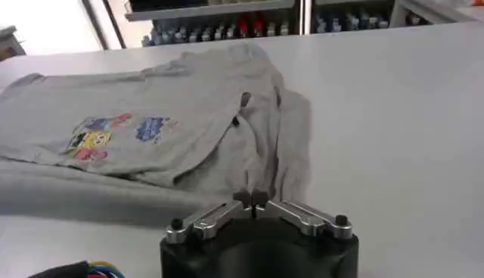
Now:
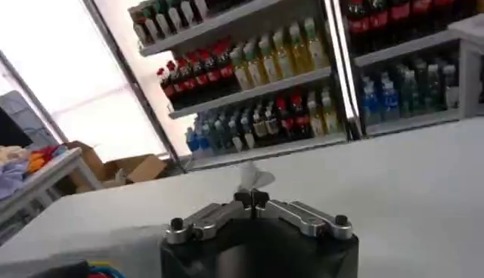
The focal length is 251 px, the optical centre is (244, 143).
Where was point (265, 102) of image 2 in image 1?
[228, 24]
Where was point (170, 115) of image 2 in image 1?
[127, 15]
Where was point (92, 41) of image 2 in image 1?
out of view
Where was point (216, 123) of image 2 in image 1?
[176, 35]
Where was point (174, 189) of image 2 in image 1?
[156, 54]
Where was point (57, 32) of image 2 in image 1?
out of view
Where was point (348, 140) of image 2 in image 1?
hidden
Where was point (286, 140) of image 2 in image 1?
hidden
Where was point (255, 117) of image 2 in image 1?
[217, 35]
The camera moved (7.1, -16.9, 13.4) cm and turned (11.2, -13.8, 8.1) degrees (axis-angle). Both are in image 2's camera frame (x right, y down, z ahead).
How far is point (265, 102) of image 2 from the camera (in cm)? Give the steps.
In image 1: (228, 24)
Lens distortion: small
Corrected for the turn = (228, 24) rotated by (-11.2, 13.8, -8.1) degrees = (276, 78)
Parallax in y = 78 - 102 = -24 px
Pixels from centre = 78 - 143 = -65 px
Depth = (focal length * move down - pixels from centre * move ahead) / parallax = (251 * (-16.9) - (-65) * 13.4) / (-24) = (-4241.9 - (-871)) / (-24) = -3370.9 / (-24) = 140.5 cm
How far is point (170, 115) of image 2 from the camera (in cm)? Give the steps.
In image 1: (127, 15)
Lens distortion: small
Corrected for the turn = (127, 15) rotated by (-11.2, 13.8, -8.1) degrees = (188, 90)
Parallax in y = 90 - 115 = -25 px
Pixels from centre = 90 - 143 = -53 px
Depth = (focal length * move down - pixels from centre * move ahead) / parallax = (251 * (-16.9) - (-53) * 13.4) / (-25) = (-4241.9 - (-710.2)) / (-25) = -3531.7 / (-25) = 141.3 cm
